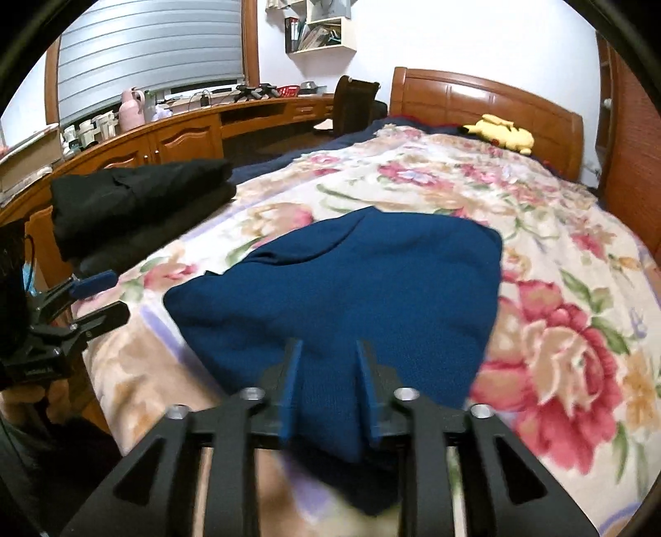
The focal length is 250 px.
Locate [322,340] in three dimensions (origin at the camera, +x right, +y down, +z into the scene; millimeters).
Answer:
(-3, 40, 156)

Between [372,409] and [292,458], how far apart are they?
4.26 inches

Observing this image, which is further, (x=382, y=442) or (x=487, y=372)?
(x=487, y=372)

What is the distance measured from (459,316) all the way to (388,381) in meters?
0.111

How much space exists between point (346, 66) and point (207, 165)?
1653 mm

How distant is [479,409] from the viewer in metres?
0.064

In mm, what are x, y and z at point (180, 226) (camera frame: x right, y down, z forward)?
(-257, -85, 404)

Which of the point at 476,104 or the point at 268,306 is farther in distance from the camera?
the point at 476,104

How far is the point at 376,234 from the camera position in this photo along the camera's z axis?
0.240 meters

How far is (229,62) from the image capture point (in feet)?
4.425

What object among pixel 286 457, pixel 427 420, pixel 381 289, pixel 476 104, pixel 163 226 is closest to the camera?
pixel 427 420

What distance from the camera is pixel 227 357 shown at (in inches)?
5.92

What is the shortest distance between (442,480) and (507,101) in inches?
72.76

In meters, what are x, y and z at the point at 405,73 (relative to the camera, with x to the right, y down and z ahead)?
(0.520, -1.320, 1.279)

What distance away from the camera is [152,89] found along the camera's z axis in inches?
38.60

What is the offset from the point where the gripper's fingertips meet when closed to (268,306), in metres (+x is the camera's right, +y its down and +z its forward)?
(-0.039, -0.015, 0.040)

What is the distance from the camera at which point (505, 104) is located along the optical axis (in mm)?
1060

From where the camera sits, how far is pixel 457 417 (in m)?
0.067

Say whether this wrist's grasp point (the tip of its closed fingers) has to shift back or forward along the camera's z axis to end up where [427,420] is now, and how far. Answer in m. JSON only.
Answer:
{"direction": "back", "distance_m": 0.068}

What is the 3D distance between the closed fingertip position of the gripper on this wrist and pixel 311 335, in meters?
0.030

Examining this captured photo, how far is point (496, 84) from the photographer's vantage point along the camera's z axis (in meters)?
1.032

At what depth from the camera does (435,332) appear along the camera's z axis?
0.525ft

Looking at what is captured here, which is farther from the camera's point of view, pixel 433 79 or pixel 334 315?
pixel 433 79

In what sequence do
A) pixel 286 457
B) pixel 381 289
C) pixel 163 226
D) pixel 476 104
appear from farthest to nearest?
pixel 476 104 → pixel 163 226 → pixel 381 289 → pixel 286 457

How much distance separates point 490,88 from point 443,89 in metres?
0.323

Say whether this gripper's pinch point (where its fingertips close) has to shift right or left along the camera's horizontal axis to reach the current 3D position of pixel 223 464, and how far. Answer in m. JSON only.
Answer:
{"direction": "left", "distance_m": 0.026}
